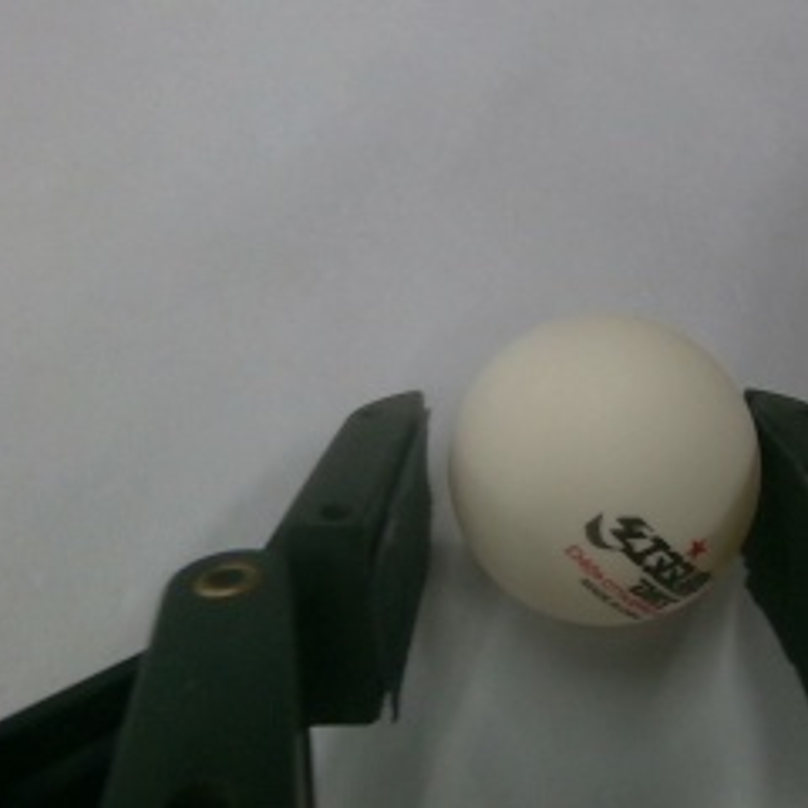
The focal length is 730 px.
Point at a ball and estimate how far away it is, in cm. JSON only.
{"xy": [604, 466], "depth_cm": 6.8}
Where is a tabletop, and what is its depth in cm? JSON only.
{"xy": [136, 203], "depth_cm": 14.0}
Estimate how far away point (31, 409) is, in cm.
11.4
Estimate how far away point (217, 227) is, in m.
0.14
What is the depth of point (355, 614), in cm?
6.7
